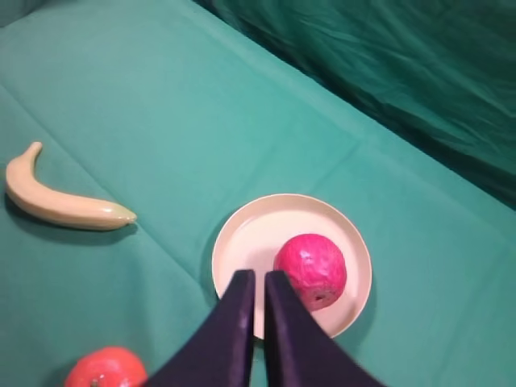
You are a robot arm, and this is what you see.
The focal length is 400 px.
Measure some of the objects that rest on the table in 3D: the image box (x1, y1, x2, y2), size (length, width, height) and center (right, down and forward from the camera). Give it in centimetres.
yellow banana: [6, 142, 136, 231], [18.4, 7.4, 3.4], [-24.4, 0.7, 49.6] cm

